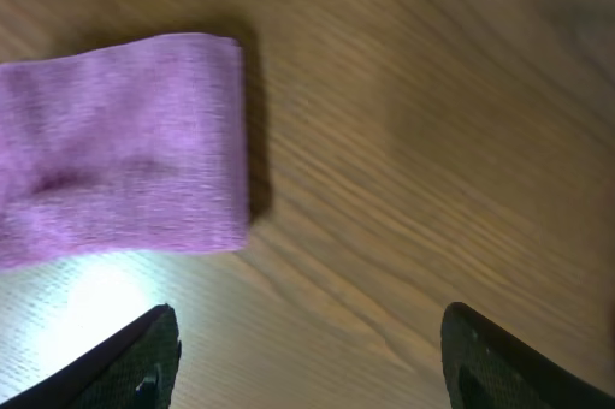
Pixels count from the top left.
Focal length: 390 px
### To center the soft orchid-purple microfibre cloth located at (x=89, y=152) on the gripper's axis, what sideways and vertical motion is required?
11.3 centimeters to the left; 0.5 centimeters up

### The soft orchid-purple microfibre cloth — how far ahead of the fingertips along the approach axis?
12.0 centimeters

